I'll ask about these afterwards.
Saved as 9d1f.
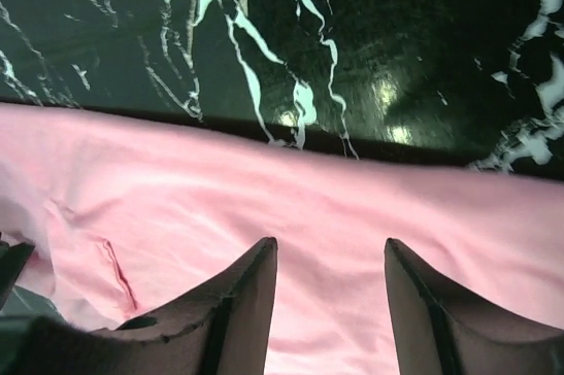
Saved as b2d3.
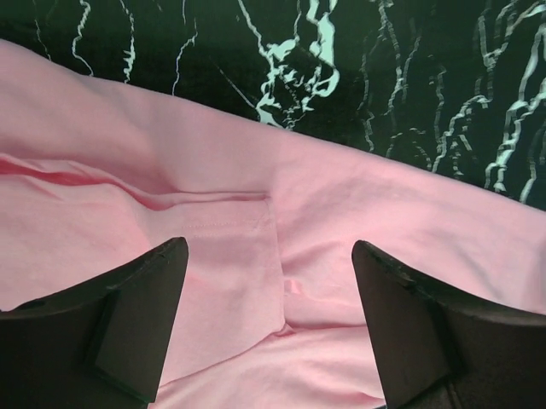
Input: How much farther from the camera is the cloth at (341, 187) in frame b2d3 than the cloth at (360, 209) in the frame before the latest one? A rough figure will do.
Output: 4 centimetres
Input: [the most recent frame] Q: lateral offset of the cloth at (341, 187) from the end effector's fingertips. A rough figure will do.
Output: right: 5 centimetres
